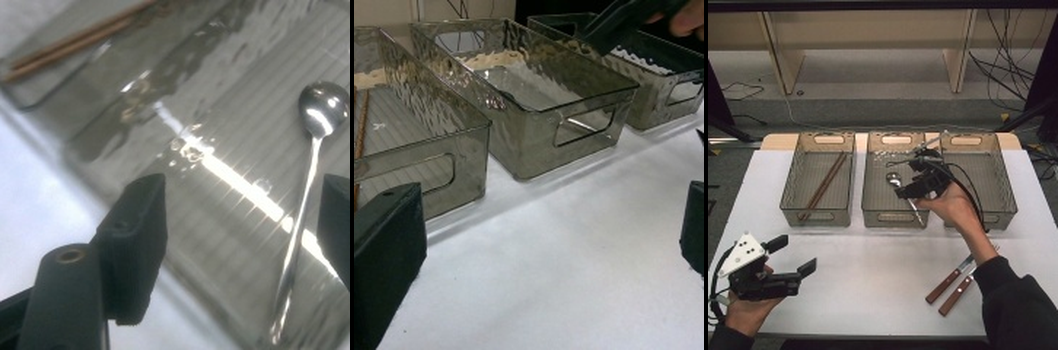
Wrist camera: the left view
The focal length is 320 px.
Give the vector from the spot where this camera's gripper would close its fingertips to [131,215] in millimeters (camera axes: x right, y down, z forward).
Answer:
(-33, 3, -33)

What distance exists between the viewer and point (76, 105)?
0.902 ft

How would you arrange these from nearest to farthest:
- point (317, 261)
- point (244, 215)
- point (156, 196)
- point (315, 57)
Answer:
point (156, 196) < point (317, 261) < point (244, 215) < point (315, 57)

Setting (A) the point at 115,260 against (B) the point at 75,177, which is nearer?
(A) the point at 115,260

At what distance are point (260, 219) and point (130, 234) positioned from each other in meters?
0.155

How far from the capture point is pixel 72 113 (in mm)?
273

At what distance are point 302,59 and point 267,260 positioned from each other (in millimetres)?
162

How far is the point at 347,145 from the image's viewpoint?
213 millimetres

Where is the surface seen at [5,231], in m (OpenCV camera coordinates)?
(-0.123, 0.041, 0.249)

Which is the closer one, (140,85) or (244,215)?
(244,215)

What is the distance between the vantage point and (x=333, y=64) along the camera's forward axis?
237 millimetres

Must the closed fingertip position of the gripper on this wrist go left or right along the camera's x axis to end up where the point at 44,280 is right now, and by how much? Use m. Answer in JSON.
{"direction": "left", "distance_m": 0.047}

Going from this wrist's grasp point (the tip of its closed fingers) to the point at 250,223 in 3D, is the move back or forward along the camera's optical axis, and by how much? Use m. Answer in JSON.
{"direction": "forward", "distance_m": 0.099}

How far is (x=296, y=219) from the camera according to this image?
0.203 metres

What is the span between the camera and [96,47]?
293 millimetres

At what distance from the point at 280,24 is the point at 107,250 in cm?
26.1

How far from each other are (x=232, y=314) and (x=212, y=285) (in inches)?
0.84

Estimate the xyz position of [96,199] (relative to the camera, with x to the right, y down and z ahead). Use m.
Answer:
(-0.056, 0.018, 0.242)

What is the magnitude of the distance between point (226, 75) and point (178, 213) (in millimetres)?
119

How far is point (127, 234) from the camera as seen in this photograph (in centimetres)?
7.0

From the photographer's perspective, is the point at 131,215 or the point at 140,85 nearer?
the point at 131,215

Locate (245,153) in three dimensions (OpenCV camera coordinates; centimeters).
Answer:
(5.2, -1.5, 22.7)

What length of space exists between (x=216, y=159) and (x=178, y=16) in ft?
0.480

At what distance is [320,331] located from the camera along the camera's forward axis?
179mm

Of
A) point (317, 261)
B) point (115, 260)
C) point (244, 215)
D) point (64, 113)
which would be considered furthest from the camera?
point (64, 113)

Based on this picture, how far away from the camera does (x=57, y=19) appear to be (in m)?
0.317

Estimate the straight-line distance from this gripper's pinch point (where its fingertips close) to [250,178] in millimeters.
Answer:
114
